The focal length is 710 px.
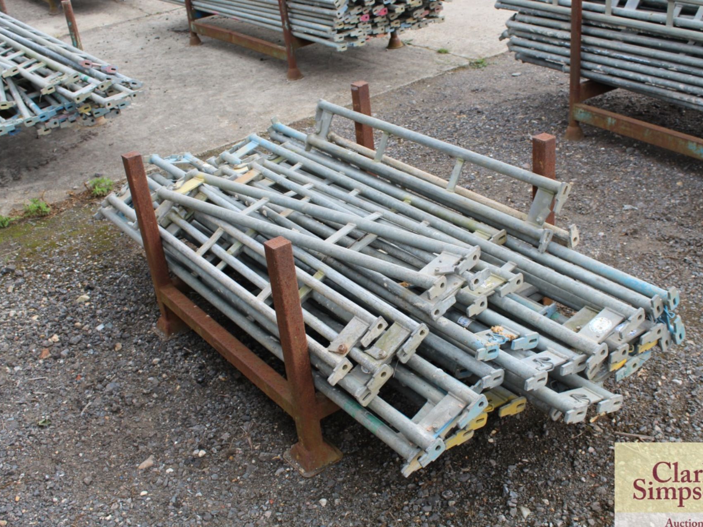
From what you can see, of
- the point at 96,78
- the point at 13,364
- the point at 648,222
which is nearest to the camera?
the point at 13,364

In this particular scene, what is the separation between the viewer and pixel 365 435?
3.91 m

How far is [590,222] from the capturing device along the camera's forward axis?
5738 millimetres

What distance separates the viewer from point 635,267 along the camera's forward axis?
5.12 metres

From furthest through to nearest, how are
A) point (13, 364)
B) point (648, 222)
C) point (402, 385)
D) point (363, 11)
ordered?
point (363, 11) > point (648, 222) > point (13, 364) > point (402, 385)

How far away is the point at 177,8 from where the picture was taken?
545 inches

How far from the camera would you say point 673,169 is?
21.0 ft

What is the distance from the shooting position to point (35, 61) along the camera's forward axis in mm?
7226

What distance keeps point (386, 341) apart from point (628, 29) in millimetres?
4790

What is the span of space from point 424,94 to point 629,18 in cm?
292

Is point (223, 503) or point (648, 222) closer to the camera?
point (223, 503)

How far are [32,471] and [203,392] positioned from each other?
102 cm

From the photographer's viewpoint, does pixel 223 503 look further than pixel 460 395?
Yes

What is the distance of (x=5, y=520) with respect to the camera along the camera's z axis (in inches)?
143

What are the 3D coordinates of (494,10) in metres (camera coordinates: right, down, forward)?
(2.40, -4.23, 11.81)

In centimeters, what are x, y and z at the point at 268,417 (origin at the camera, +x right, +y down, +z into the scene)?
(-48, 90, 413)

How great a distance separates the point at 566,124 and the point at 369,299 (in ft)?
16.5

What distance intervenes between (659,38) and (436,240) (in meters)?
4.08

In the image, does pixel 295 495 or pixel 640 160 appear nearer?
pixel 295 495

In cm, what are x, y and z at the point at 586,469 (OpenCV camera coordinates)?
(119, 105, 358)

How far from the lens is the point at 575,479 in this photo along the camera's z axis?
3.53 meters

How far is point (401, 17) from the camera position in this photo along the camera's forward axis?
929cm

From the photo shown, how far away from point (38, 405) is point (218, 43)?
8374 mm
